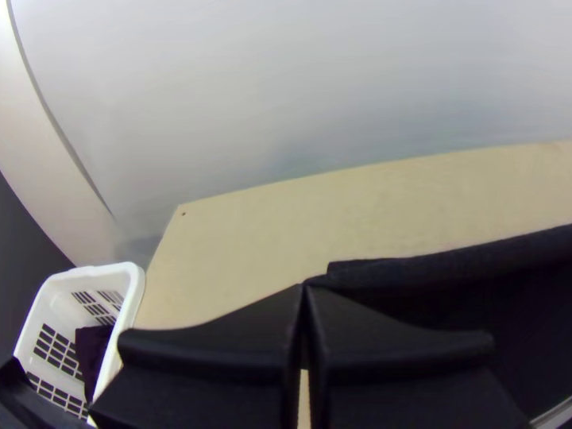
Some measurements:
**i need the depth for the surface at (285, 63)
(Unit: inches) Answer in JSON.**
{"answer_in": 14.9}

**Quick one: depth of the surface at (423, 209) in inches? Answer in JSON.**
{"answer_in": 10.2}

**Is the surface at (273, 319) less than 4 inches away from where the picture was taken? Answer in JSON.**
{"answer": true}

**The surface at (240, 281) or the surface at (168, 202): which one is farther away from the camera? Answer in JSON.**
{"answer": "surface at (168, 202)"}

**From where this photo was taken, how far away is the surface at (269, 241) in inches? Answer in JSON.**
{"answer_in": 11.7}

**Give me the range from the camera to the surface at (462, 224). (Unit: inches) Answer in JSON.**
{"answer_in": 8.9}

